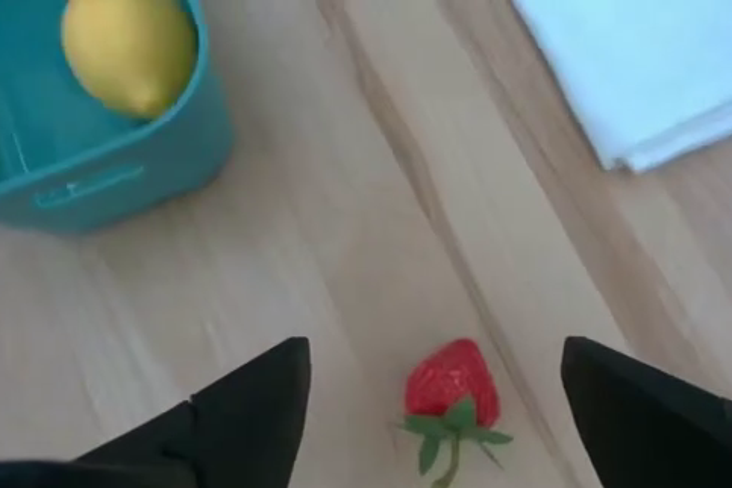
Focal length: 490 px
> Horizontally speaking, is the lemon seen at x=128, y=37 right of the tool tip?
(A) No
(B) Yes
(A) No
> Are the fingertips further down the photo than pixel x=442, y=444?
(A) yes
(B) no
(B) no
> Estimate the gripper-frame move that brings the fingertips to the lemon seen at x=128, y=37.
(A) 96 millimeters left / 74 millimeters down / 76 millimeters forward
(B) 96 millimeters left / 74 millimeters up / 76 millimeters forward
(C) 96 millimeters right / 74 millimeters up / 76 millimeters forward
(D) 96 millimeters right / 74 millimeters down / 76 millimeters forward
(B) 96 millimeters left / 74 millimeters up / 76 millimeters forward
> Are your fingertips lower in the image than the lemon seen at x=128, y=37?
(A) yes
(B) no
(A) yes
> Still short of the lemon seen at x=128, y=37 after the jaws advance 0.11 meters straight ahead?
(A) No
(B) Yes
(A) No
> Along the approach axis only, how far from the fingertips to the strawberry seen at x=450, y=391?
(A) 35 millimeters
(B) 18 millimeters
(A) 35 millimeters
